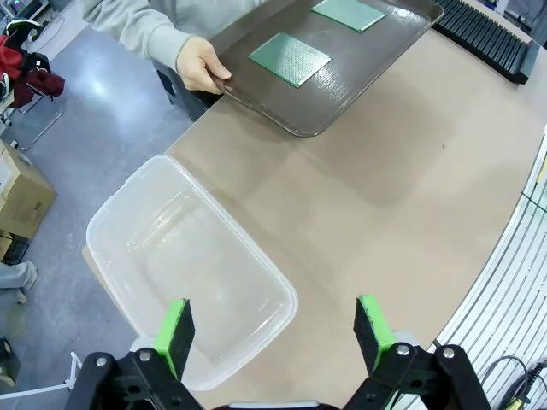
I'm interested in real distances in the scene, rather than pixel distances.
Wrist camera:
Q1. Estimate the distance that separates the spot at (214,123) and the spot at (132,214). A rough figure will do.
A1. The distance is about 24 centimeters.

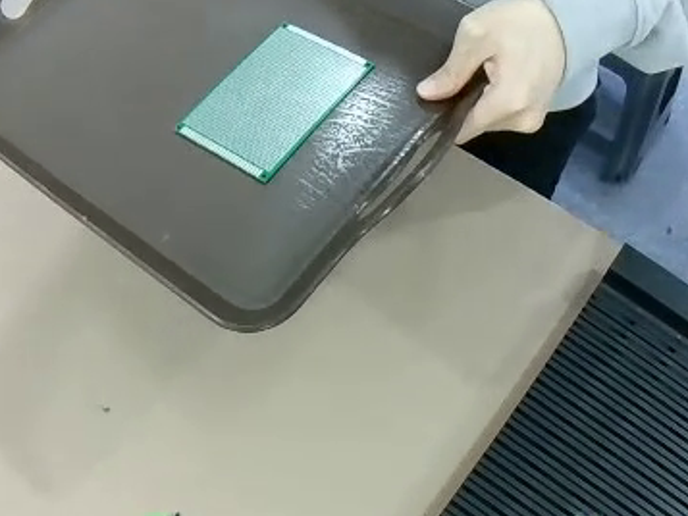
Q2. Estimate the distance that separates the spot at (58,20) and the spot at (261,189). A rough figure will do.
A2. The distance is about 26 centimeters.

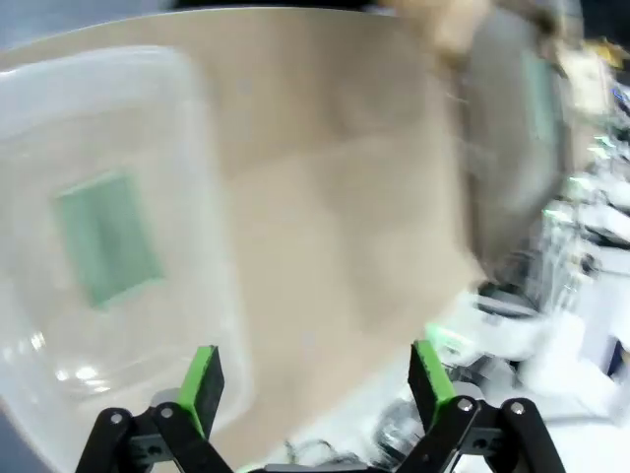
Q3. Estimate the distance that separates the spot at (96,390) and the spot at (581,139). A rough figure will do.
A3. The distance is about 227 centimeters.

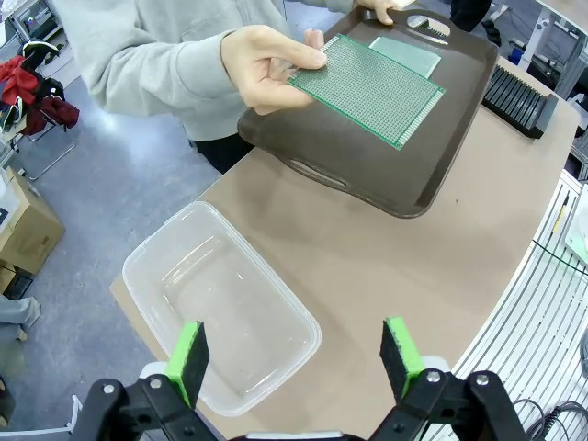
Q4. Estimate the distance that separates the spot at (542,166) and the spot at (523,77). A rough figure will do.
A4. The distance is about 31 centimeters.

